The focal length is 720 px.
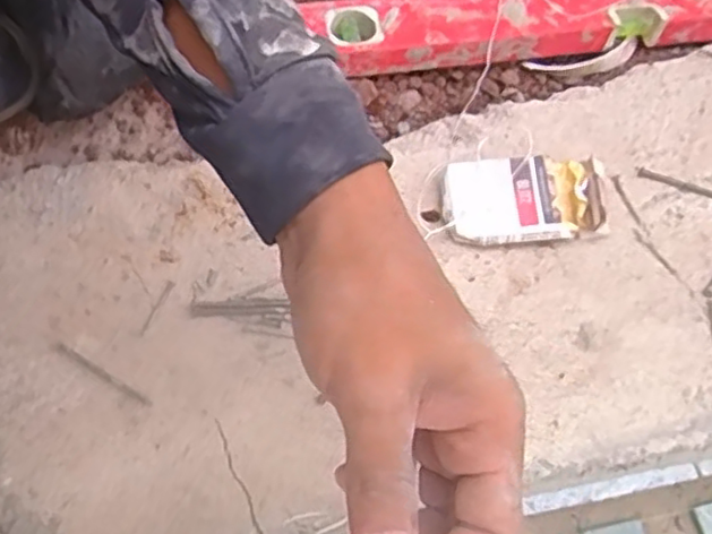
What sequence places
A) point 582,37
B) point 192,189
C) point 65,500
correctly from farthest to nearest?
point 582,37 > point 192,189 > point 65,500

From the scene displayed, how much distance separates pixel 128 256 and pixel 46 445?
0.130 meters

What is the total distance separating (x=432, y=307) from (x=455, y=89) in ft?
1.306

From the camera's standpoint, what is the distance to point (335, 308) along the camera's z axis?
214 mm

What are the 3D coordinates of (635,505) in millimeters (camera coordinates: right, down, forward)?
(465, 399, 1234)

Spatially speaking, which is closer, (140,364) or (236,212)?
(140,364)

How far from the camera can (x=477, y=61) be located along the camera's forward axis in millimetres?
568

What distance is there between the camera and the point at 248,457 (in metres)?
0.422

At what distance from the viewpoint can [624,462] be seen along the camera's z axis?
441mm

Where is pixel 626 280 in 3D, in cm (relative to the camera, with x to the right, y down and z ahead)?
(17.6, 0.9, 48.9)

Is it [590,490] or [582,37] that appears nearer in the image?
[590,490]

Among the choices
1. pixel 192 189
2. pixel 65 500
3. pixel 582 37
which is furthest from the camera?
pixel 582 37

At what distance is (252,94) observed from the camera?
23.3cm

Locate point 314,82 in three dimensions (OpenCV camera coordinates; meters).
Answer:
(-0.014, -0.059, 0.233)

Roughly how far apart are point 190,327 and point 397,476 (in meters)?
0.263

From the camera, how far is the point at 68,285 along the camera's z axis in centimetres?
45.7

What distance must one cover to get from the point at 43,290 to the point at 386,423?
0.324 m

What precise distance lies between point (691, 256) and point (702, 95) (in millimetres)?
133

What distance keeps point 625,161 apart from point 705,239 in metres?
0.075

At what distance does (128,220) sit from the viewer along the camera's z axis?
1.575 ft

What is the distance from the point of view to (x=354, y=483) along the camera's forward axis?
0.217 metres

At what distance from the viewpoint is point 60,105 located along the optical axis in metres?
0.488
